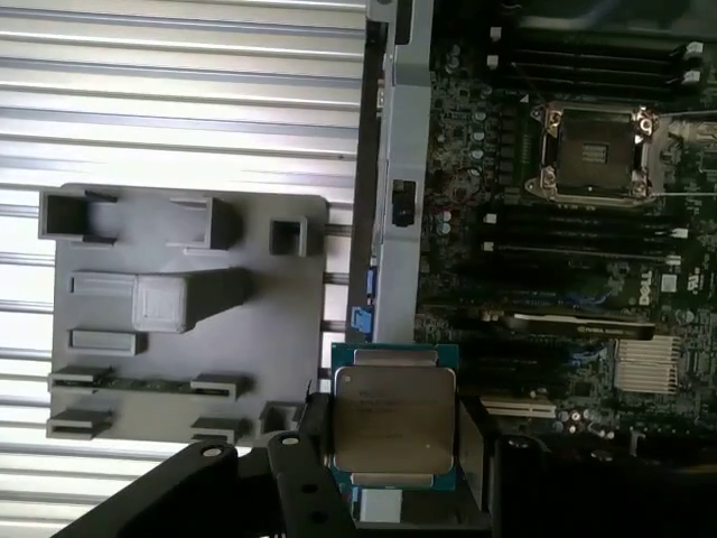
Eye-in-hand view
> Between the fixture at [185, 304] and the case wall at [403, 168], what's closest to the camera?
case wall
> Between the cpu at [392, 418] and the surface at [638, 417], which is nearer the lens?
cpu at [392, 418]
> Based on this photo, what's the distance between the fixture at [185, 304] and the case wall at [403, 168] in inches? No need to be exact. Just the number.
5
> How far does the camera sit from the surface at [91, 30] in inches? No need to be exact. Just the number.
14
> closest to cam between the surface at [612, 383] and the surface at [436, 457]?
surface at [436, 457]
